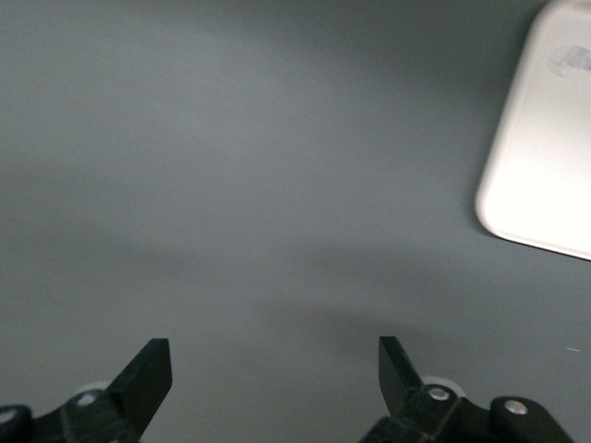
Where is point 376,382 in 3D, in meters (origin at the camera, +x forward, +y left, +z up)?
(0.387, -0.085, -0.171)

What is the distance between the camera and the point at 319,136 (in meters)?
0.352

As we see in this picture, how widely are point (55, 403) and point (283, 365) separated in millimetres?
275

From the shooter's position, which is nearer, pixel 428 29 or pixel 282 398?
pixel 428 29

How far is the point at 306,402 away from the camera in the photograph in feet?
1.298

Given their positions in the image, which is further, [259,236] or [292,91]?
[259,236]

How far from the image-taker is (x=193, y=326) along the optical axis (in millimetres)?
390

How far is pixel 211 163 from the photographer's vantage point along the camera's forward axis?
36.3cm

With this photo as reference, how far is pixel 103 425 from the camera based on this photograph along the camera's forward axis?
93mm

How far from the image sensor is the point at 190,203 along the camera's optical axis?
370 mm

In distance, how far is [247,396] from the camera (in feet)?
1.309

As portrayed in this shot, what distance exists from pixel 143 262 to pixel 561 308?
438mm

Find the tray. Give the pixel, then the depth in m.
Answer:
(545,138), 0.335 m

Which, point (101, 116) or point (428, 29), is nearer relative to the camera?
point (428, 29)

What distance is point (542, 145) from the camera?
336mm

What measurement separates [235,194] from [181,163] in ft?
0.206

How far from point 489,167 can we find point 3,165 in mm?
500

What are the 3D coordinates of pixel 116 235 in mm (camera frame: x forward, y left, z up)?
(380, 194, -11)
